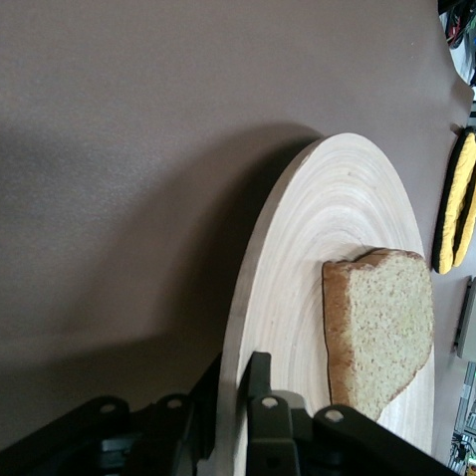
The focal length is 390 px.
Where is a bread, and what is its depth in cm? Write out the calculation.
Pixel: (377, 296)
Opposite edges: (375, 250), (383, 407)
Size in the image = √((383 - 375)² + (407 - 250)²) = 157 px
Physical size ≈ 11.4 cm
Depth = focal length · physical size / size in the image = 390 · 11.4 / 157 = 28.3 cm
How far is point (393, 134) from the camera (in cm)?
37.1
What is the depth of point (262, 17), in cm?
18.7
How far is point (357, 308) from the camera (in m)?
0.242
